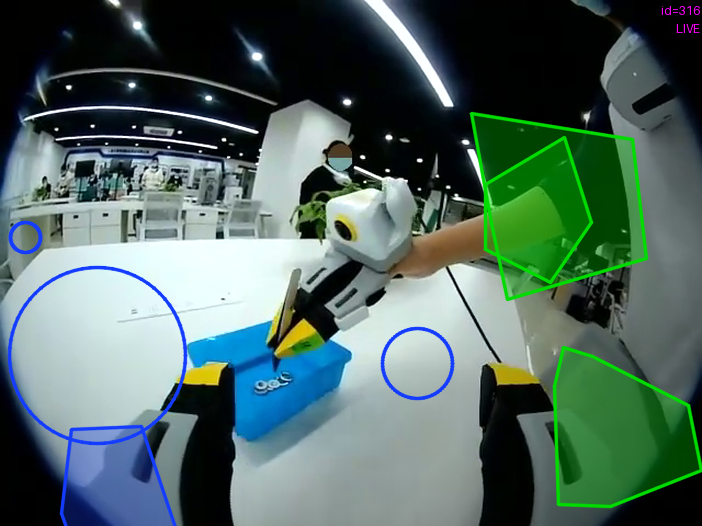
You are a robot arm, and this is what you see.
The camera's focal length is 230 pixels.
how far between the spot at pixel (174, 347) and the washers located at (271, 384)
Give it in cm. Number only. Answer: 15.8
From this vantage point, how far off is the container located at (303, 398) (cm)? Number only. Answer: 20.9
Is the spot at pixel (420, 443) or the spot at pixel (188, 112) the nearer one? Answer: spot at pixel (420, 443)
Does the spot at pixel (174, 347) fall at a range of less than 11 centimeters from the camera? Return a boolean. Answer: False
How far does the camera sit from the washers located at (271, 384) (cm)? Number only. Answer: 23.9
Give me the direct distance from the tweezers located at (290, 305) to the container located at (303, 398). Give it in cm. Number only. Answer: 10.1
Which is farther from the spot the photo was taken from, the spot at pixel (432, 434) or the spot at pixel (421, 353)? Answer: spot at pixel (421, 353)
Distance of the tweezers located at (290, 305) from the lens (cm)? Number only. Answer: 21.9
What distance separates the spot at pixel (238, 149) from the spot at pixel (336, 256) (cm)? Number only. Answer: 633.3
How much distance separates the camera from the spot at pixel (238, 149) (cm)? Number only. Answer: 495.0
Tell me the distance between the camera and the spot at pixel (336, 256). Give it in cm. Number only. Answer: 25.5
